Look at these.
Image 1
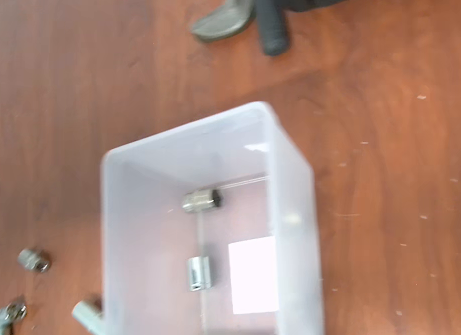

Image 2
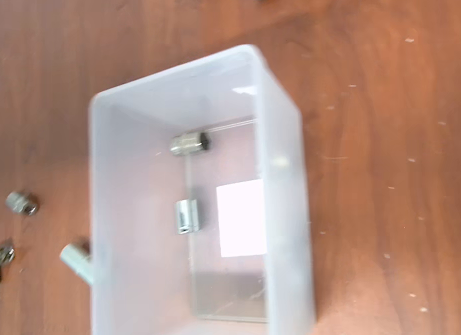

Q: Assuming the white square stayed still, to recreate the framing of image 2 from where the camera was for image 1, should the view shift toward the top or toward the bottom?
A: toward the bottom
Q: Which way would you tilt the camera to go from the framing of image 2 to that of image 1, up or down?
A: up
